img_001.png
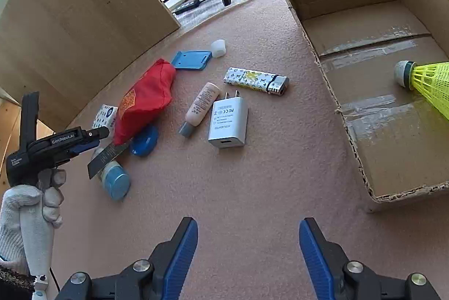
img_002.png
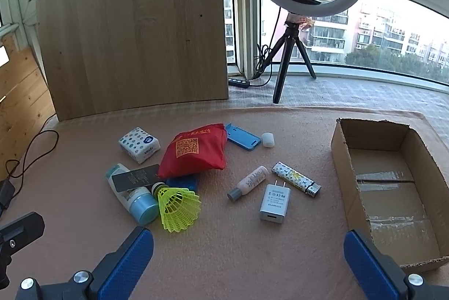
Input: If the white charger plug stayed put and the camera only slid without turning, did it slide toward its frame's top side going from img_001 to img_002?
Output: yes
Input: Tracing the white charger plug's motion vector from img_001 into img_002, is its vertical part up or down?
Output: down
